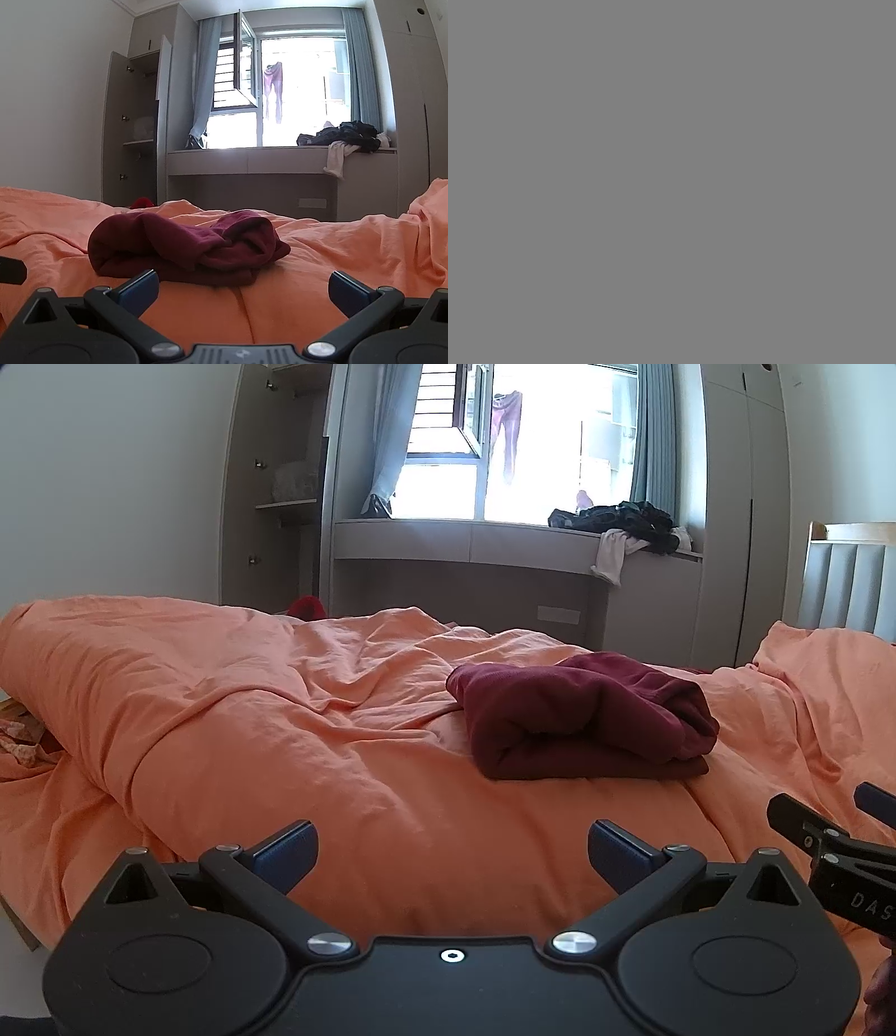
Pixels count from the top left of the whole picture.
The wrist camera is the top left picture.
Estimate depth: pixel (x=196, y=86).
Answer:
Approximately 261 centimeters.
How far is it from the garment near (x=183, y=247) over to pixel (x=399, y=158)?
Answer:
I'd say 194 centimeters.
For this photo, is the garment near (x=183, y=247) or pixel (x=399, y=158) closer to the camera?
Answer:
That's the garment near (x=183, y=247).
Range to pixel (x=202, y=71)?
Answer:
Looks like 258 centimeters.
